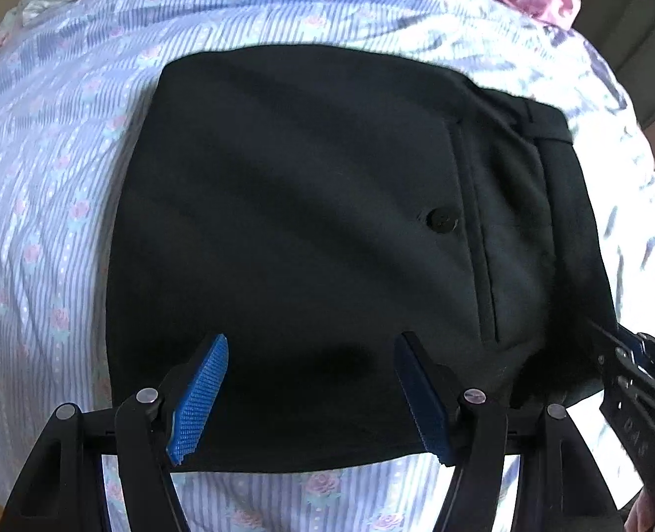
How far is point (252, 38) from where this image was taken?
0.22m

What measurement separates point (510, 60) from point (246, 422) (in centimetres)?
43.6

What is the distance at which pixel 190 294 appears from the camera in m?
0.14

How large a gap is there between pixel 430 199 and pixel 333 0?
274mm

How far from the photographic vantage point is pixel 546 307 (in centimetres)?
15.1

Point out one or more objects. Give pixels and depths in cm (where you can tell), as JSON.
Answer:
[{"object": "pants", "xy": [315, 244], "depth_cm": 15.5}, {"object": "bed", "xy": [42, 219]}]

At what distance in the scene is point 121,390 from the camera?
0.13 meters

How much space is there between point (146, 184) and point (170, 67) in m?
0.11

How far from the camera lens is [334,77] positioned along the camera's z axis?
17.6cm

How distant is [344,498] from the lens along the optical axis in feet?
0.53

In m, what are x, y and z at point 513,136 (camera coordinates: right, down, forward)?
(0.128, -0.086, 0.165)

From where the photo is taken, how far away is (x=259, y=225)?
0.16m

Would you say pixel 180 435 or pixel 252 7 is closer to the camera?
pixel 180 435

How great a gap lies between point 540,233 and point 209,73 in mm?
250

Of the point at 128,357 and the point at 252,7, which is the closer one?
the point at 128,357

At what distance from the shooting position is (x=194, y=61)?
174 millimetres

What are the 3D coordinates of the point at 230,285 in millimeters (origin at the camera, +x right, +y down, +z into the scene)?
(-49, 10, 147)

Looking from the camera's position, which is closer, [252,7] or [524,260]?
[524,260]
